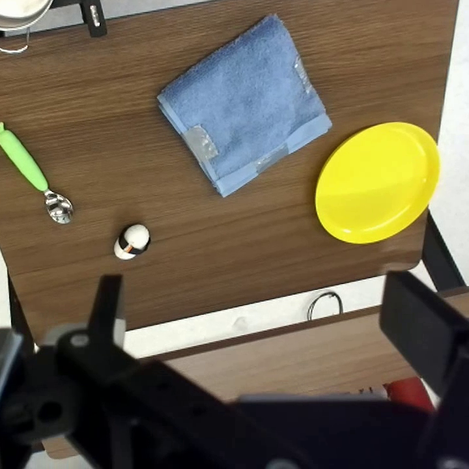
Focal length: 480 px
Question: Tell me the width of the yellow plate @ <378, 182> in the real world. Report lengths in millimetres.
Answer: 185mm

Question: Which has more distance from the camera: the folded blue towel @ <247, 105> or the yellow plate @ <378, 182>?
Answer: the yellow plate

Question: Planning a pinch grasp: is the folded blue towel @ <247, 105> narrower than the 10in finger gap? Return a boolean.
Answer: true

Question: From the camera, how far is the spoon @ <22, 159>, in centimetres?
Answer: 56.1cm

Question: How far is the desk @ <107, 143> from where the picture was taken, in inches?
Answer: 23.5in

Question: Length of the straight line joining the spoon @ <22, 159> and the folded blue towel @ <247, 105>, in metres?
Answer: 0.273m

